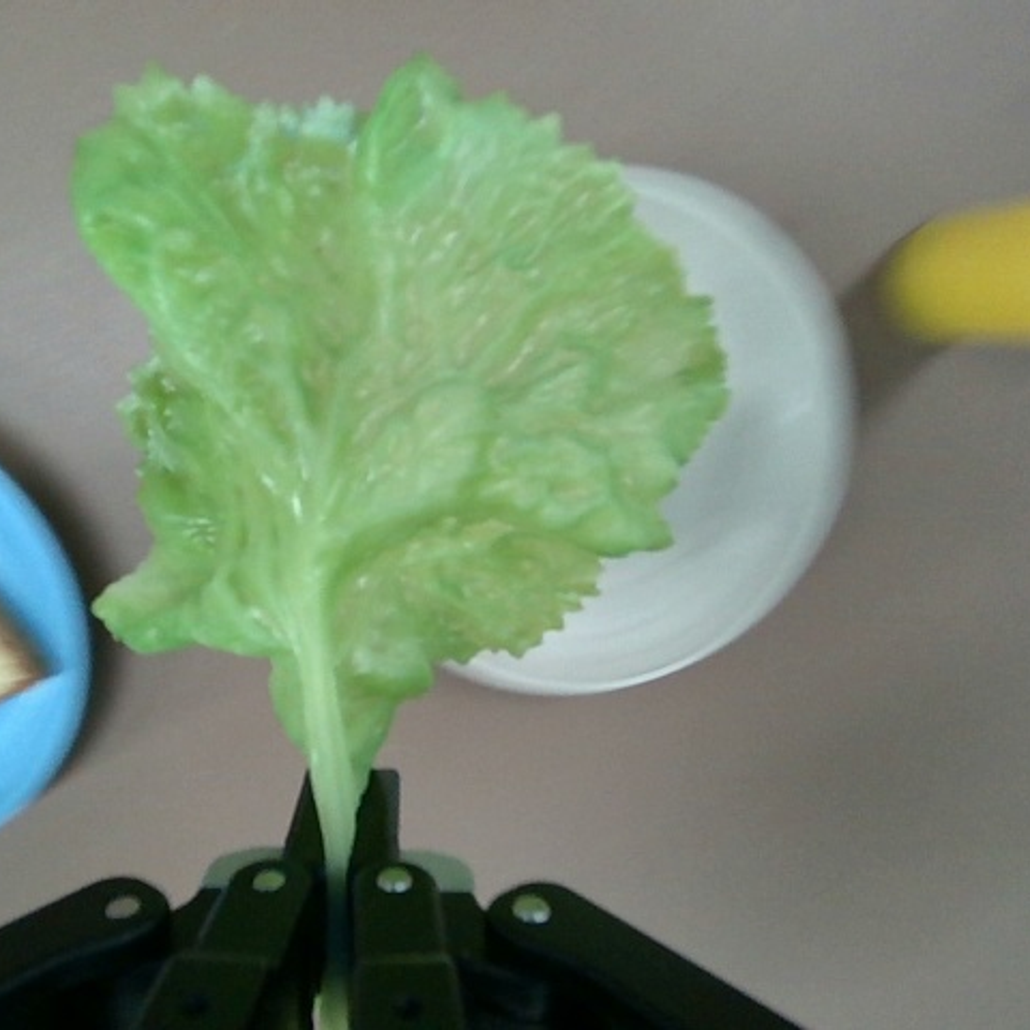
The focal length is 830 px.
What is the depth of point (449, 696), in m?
0.372
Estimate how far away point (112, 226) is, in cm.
13.1
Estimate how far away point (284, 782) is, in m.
0.377
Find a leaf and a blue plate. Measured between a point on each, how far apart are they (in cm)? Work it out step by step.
Leaf: at (406, 430), depth ≈ 13.7 cm
Blue plate: at (20, 741), depth ≈ 34.3 cm
Gap in the image plane ≈ 19.4 cm
Depth gap = 34.3 − 13.7 = 20.6 cm
Straight-line distance = √(gap in the image plane² + depth gap²) = √(19.4² + 20.6²) = 28.3 cm
